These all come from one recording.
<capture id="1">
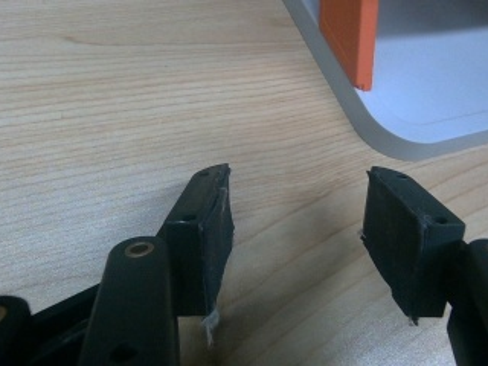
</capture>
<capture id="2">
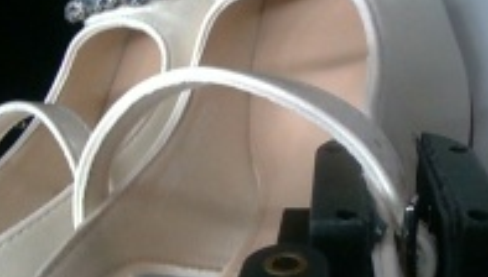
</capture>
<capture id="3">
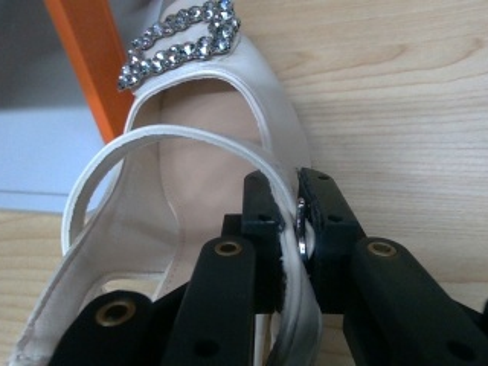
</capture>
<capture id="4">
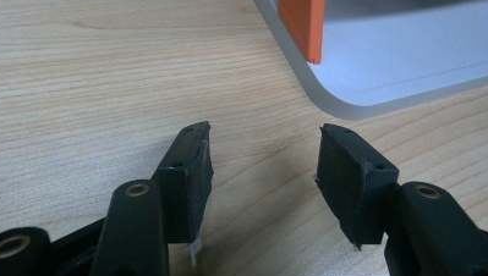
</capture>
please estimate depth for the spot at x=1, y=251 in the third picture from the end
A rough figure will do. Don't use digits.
twelve centimetres

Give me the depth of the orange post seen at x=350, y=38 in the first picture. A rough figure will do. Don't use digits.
twelve centimetres

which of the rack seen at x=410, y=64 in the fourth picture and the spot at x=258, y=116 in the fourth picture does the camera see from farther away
the rack seen at x=410, y=64 in the fourth picture

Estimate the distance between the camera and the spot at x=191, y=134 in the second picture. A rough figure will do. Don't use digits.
sixteen centimetres

